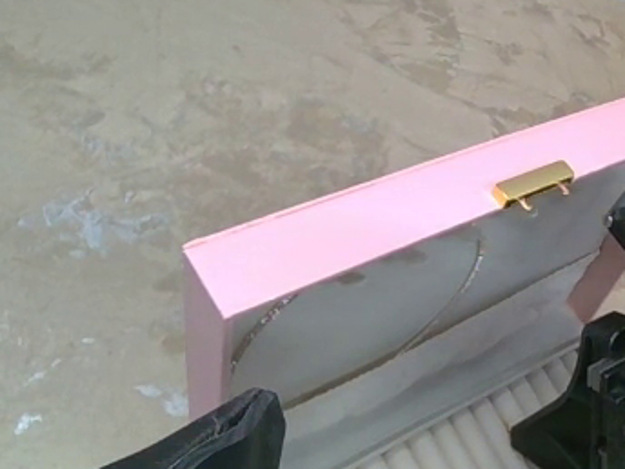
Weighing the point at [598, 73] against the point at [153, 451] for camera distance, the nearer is the point at [153, 451].
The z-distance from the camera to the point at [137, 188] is 0.513 meters.
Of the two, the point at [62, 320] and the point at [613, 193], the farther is the point at [62, 320].
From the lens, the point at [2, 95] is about 0.526 meters away.
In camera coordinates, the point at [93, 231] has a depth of 0.494 meters.
